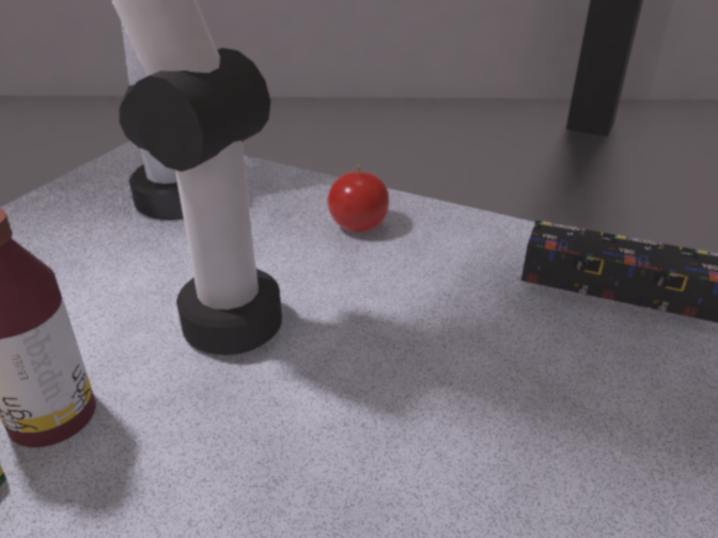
Please tell me the depth of the box at (654, 275) as seen from the camera. A rough figure will do.
Answer: ~0.54 m
Nearer to camera: the bottle at (18, 332), or the point at (558, 249)?
Answer: the bottle at (18, 332)
distance from camera to the point at (560, 123)? A rough figure will do.
Answer: ~2.63 m
For this image, determine the depth of the point at (115, 316). A rough figure will do.
Answer: ~0.54 m
How far away from the viewer does the point at (229, 76) sit? A rough figure will do.
Answer: ~0.41 m
How much farther from the camera is the point at (546, 257) than the point at (416, 536)? A rough figure will do.
Answer: ~0.19 m
